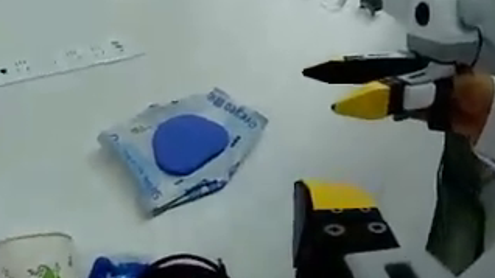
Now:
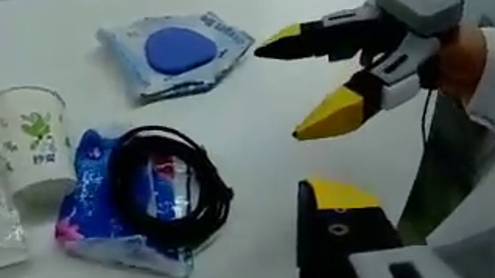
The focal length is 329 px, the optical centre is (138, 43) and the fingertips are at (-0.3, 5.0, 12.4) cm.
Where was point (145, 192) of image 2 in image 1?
out of view
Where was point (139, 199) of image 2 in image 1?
out of view
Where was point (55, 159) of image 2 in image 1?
out of view
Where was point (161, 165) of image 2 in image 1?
out of view
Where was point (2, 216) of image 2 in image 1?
out of view
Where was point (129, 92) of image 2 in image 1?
[139, 203]
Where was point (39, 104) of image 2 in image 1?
[46, 253]
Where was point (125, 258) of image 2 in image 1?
out of view
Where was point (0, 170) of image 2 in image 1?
out of view
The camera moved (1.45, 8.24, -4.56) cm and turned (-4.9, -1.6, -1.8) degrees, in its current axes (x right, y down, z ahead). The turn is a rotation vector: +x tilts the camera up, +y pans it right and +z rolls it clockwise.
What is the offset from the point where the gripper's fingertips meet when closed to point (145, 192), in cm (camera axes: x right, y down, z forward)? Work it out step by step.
Same point in image 1: out of view, so can't triangulate
Estimated depth ≈ 25.6 cm
Right of the camera ≈ 0.6 cm
Down from the camera ≈ 12.6 cm
From the fingertips = (right, down, depth) - fingertips = (0.6, 12.6, 25.6) - (-0.3, 5.0, 12.4) = (0.9, 7.6, 13.2) cm
Would closing now pinch that exact spot? no
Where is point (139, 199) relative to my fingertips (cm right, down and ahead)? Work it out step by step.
Same point in image 1: out of view, so can't triangulate
Estimated depth ≈ 25.0 cm
Right of the camera ≈ 0.1 cm
Down from the camera ≈ 12.9 cm
From the fingertips = (right, down, depth) - fingertips = (0.1, 12.9, 25.0) - (-0.3, 5.0, 12.4) = (0.4, 7.9, 12.6) cm
Would closing now pinch that exact spot? no
